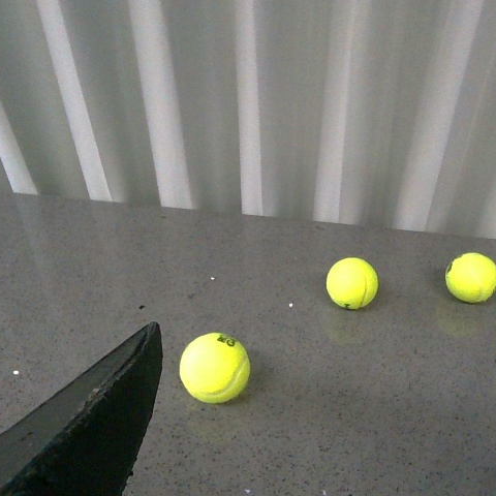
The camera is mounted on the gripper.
Q: What is the vertical displacement of the ball at pixel (214, 364) from the gripper axis in the gripper's own frame? I need it in centimetres. Roughly is fine.
A: down 21
Q: Would the hand remain short of the ball at pixel (214, 364) following a 30 cm forward move along its axis?
A: No.
Q: What's the sideways correction so the jaws line up with the ball at pixel (214, 364)? I need it in centimetres. Roughly is fine.
A: left 8
